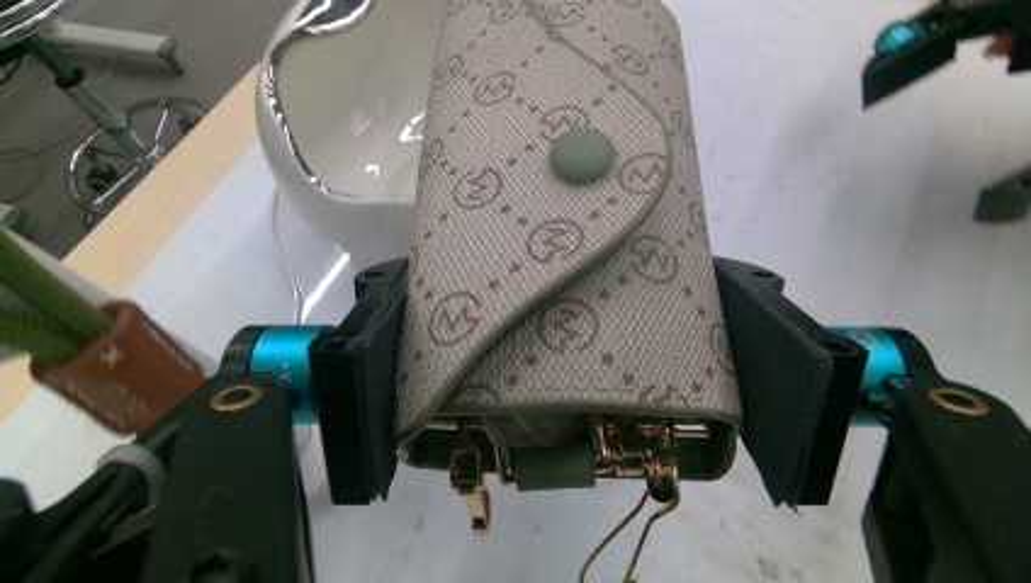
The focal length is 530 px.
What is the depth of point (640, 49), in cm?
10.0
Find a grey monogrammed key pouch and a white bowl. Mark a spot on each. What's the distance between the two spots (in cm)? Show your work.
Grey monogrammed key pouch: pixel (562, 317), depth ≈ 7.8 cm
White bowl: pixel (346, 66), depth ≈ 22.2 cm
Offset across the image ≈ 12.6 cm
Depth offset = 22.2 - 7.8 = 14.4 cm
Distance = √(offset across the image² + depth offset²) = √(12.6² + 14.4²) = 19.1 cm
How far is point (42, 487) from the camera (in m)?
0.24
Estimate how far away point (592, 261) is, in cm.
7.4
